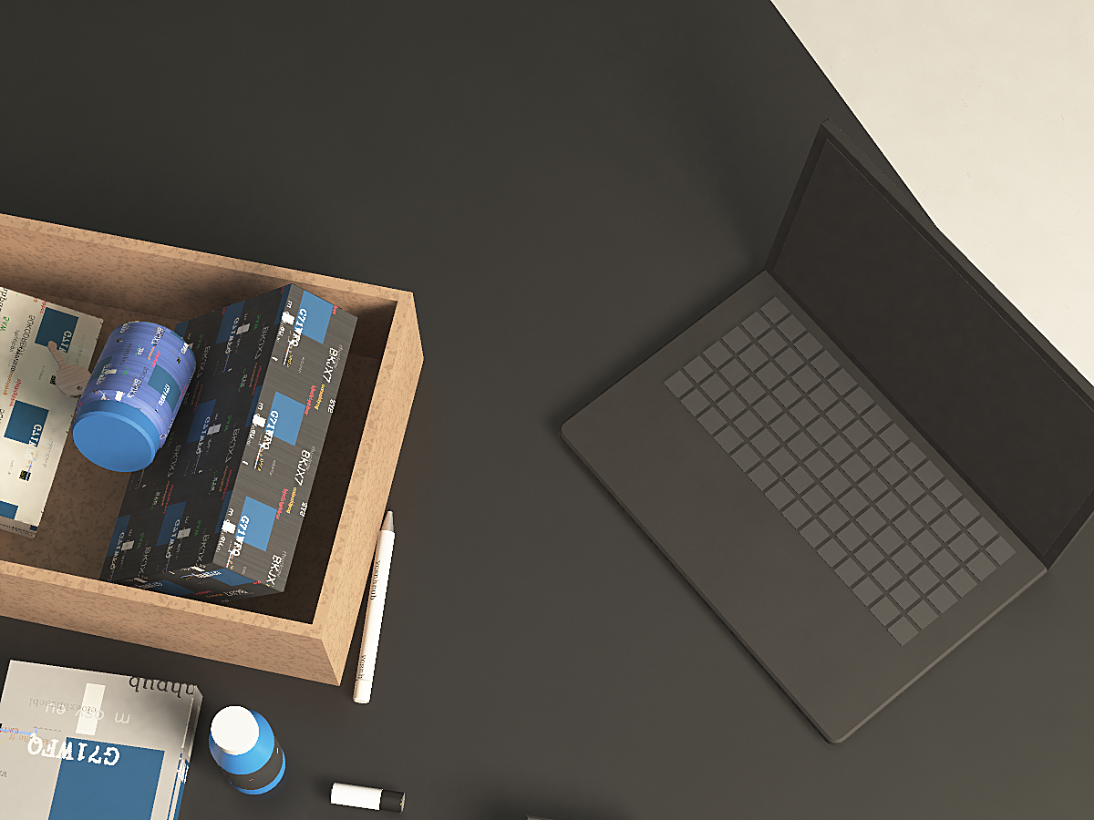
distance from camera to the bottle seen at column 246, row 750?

1.53 meters

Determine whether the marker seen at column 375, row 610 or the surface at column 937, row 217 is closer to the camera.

The marker seen at column 375, row 610

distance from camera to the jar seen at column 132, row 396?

1.57 meters

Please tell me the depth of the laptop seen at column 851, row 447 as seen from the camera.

1.69 meters

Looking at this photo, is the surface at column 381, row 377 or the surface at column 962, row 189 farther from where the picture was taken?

The surface at column 962, row 189

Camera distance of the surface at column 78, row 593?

1.56 meters

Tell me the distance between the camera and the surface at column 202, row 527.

1.54 meters

